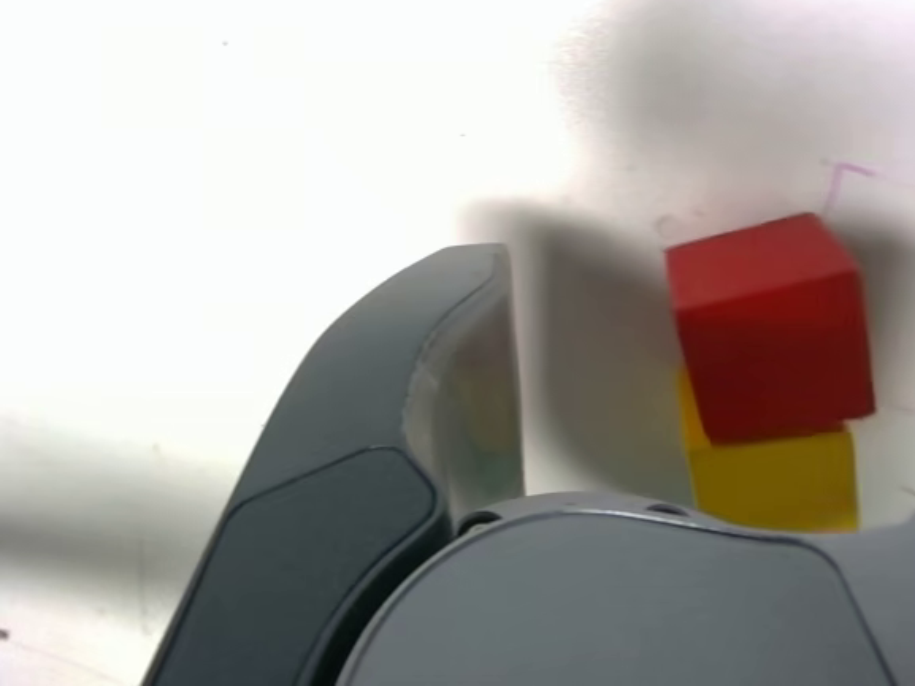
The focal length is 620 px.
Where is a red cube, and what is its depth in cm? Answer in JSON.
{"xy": [766, 297], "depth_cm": 13.3}
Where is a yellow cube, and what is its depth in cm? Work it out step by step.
Location: (787, 484)
Edge pixels: (684, 437), (856, 498)
Span in the image = √((856 - 684)² + (498 - 437)²) = 182 px
Actual span ≈ 4.4 cm
Depth = focal length × actual span / span in the image = 620 × 4.4 / 182 = 15.0 cm
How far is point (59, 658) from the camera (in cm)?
35.1
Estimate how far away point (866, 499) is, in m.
0.21
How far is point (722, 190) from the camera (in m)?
0.17
